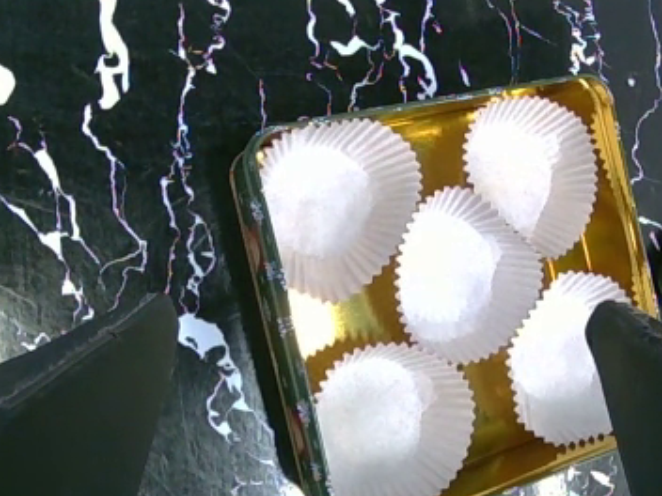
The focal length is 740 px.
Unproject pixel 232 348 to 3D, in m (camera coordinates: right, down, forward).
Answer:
(-0.043, 0.044, 0.330)

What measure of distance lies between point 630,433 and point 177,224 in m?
0.237

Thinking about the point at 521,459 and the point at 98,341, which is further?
the point at 521,459

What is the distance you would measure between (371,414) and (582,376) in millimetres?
104

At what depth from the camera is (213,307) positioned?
329mm

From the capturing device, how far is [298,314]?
31.2cm

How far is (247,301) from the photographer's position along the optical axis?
33.2 cm

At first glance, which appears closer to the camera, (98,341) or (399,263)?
(98,341)

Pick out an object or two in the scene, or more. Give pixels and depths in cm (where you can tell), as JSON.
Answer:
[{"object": "gold tin", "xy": [264, 331]}, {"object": "desk", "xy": [36, 47], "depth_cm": 31.4}]

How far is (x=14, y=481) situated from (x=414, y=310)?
0.239m

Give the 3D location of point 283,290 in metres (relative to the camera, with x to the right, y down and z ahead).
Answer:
(-0.018, 0.016, 0.292)

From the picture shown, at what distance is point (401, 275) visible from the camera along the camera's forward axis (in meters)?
0.316

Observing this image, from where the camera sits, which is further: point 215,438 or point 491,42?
point 491,42

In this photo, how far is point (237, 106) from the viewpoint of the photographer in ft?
1.099

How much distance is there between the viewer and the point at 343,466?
0.309 metres

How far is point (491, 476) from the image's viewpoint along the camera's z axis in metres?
0.319

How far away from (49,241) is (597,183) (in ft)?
0.810

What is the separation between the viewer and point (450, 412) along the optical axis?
0.321 metres
